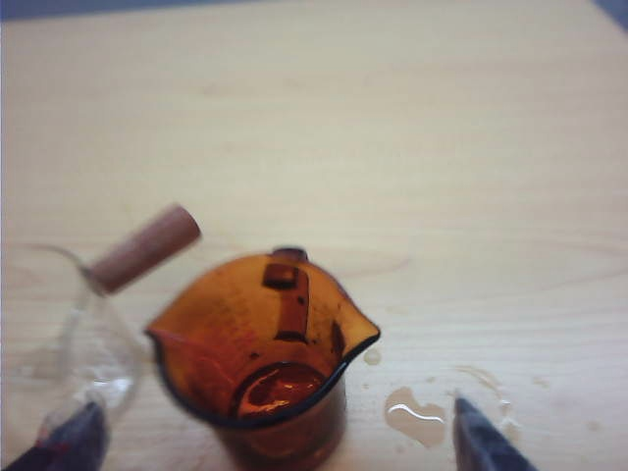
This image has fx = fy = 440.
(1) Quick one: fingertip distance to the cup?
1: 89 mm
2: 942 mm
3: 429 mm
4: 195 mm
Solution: 1
